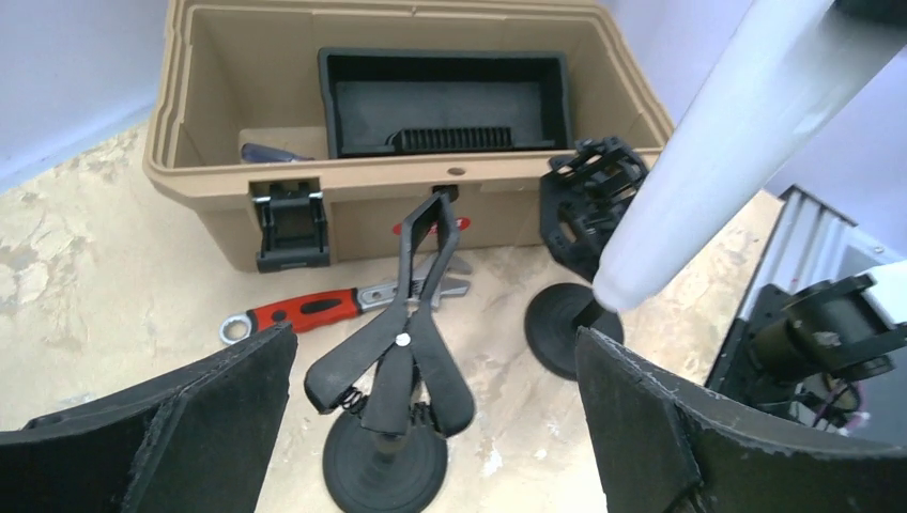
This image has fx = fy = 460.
Give the lateral move that would center the gripper on the black tray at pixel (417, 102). Report lengths in m. Use signs: + is left. Answer: 0.041
How should I move, left or right, to get my gripper in line with the round-base stand at pixel (385, 480)? Answer: left
